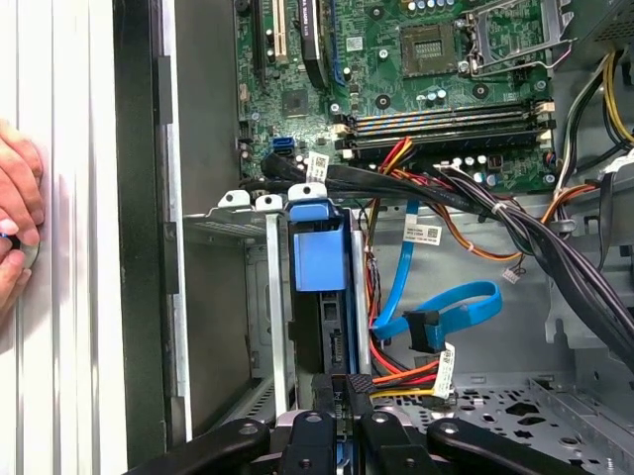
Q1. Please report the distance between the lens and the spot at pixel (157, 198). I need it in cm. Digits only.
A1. 17

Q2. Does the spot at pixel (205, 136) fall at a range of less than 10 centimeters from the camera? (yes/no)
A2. no

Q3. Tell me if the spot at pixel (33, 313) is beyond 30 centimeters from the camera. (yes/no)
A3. yes

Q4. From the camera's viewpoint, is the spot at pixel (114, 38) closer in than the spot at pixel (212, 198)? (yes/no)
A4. yes

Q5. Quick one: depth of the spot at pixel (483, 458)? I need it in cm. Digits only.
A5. 9

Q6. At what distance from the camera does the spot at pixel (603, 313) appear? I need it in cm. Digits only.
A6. 18

